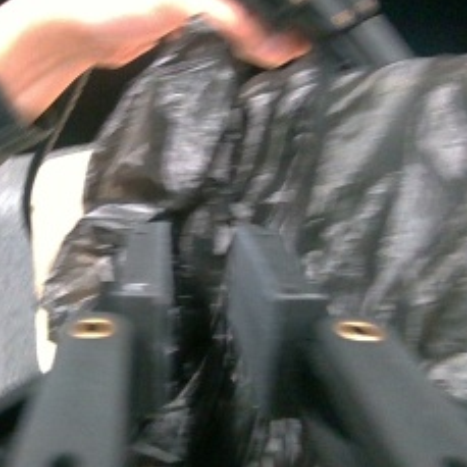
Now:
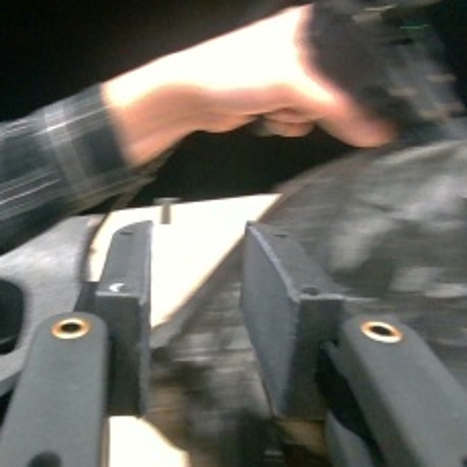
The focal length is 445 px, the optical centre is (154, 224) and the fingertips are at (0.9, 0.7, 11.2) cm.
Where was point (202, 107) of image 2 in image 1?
[87, 41]
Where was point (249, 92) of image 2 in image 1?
[134, 18]
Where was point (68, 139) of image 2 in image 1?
out of view
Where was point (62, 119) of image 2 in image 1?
out of view
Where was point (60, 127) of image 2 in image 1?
out of view
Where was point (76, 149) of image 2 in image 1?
out of view
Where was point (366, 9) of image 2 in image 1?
out of view
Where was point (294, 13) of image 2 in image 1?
out of view
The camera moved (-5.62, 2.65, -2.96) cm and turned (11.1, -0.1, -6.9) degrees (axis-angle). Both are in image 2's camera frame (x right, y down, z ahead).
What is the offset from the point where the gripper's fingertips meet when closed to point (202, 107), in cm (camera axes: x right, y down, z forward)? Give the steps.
In image 1: (87, 41)
Lens distortion: small
With the camera's turn undone = (87, 41) rotated by (-11.1, 0.1, 6.9) degrees = (108, 129)
Shift in x = 108 - 202 = -94 px
Pixels from centre = 108 - 154 = -46 px
Depth = (focal length * move right - pixels from centre * move ahead) / shift = (445 * (-5.62) - (-46) * (-2.96)) / (-94) = (-2500.9 - 136.16) / (-94) = -2637.06 / (-94) = 28.1 cm
Right of the camera = (x - centre x) * depth / focal length = (202 - 154) * 28.1 / 445 = 3.0 cm
Down from the camera = (y - centre y) * depth / focal length = (107 - 224) * 28.1 / 445 = -7.4 cm
Offset = (right, down, depth) - fingertips = (3.0, -7.4, 28.1) - (0.9, 0.7, 11.2) = (2.1, -8.1, 16.9) cm
Between the fingers? no
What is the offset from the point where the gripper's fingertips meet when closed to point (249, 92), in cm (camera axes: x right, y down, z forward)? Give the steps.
In image 1: (134, 18)
Lens distortion: small
With the camera's turn undone = (134, 18) rotated by (-11.1, 0.1, 6.9) degrees = (154, 114)
Shift in x = 154 - 249 = -95 px
Pixels from centre = 154 - 154 = 0 px
Depth = (focal length * move right - pixels from centre * move ahead) / shift = (445 * (-5.62) - 0 * (-2.96)) / (-95) = (-2500.9 - 0) / (-95) = -2500.9 / (-95) = 26.3 cm
Right of the camera = (x - centre x) * depth / focal length = (249 - 154) * 26.3 / 445 = 5.6 cm
Down from the camera = (y - centre y) * depth / focal length = (92 - 224) * 26.3 / 445 = -7.8 cm
Offset = (right, down, depth) - fingertips = (5.6, -7.8, 26.3) - (0.9, 0.7, 11.2) = (4.7, -8.5, 15.1) cm
Between the fingers? no
